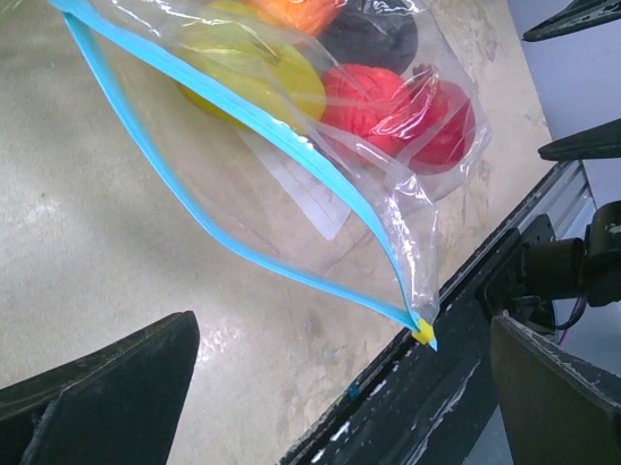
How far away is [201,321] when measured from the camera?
0.888 feet

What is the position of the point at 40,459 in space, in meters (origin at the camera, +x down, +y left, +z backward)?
(0.036, 0.042, -0.081)

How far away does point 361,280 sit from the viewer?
35.7cm

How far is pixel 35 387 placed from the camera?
0.306ft

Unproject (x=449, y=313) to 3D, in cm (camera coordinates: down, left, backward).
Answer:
(7.1, -12.2, -41.9)

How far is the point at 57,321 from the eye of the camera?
22.7 cm

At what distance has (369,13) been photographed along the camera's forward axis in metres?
0.33

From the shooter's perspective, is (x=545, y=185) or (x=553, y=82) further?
(x=553, y=82)

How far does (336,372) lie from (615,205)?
0.31 metres

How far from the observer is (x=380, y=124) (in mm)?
305

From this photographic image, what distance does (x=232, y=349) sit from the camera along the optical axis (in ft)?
0.92

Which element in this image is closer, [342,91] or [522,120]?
[342,91]

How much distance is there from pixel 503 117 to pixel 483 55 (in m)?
0.08

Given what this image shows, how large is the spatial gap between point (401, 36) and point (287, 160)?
11.3 cm

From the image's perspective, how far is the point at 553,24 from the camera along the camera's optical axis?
0.24 metres

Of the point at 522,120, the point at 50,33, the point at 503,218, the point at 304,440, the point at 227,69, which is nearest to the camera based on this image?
the point at 227,69

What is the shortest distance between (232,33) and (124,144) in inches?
3.10

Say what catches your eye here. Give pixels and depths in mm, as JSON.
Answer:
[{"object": "bag", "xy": [333, 162], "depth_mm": 221}]
